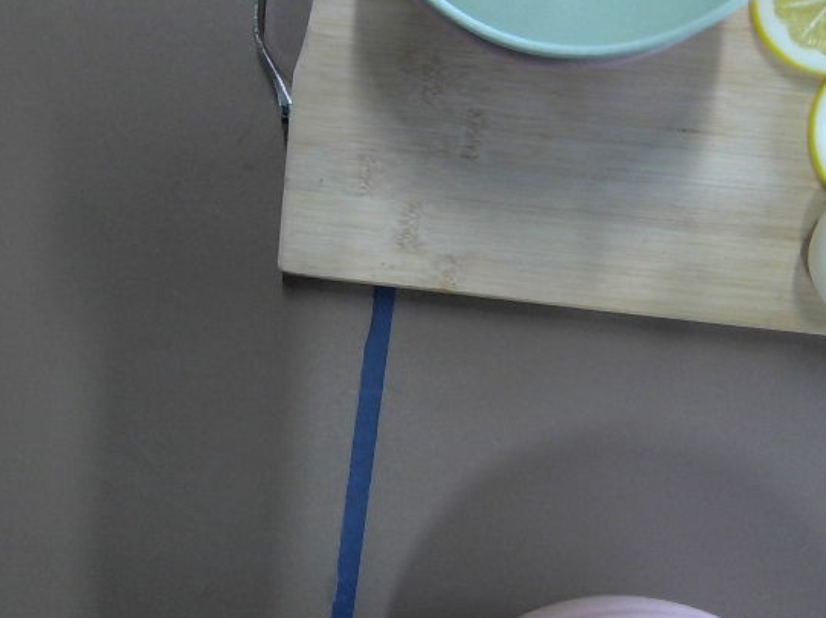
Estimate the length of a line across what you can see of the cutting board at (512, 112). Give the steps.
Real size ≈ 19.8 cm
Edge pixels: (293, 87), (806, 147)
Size in the image = sqrt((806 - 293)^2 + (147 - 87)^2) = 516 px
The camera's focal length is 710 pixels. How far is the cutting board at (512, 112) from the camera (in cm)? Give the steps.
Distance = focal length * real size / size in the image = 710 * 19.8 / 516 = 27.2 cm
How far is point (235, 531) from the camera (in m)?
0.312
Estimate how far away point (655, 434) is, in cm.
29.9
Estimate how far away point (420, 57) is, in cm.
27.1
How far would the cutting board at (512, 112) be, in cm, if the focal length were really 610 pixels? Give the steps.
Distance = focal length * real size / size in the image = 610 * 19.8 / 516 = 23.4 cm
